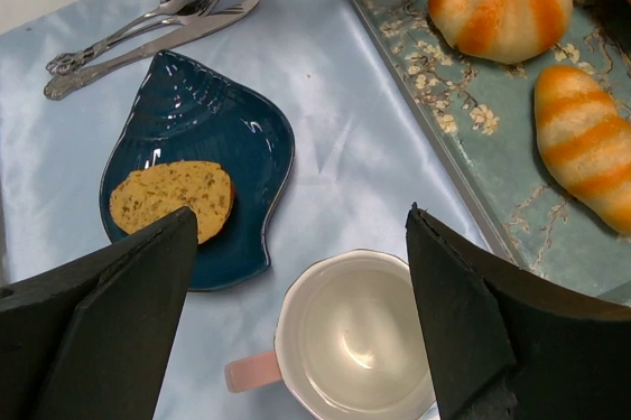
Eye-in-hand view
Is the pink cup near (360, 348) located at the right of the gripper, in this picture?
Yep
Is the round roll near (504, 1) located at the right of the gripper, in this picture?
Yep
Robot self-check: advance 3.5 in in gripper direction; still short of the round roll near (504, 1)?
Yep
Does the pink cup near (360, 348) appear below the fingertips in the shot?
Yep
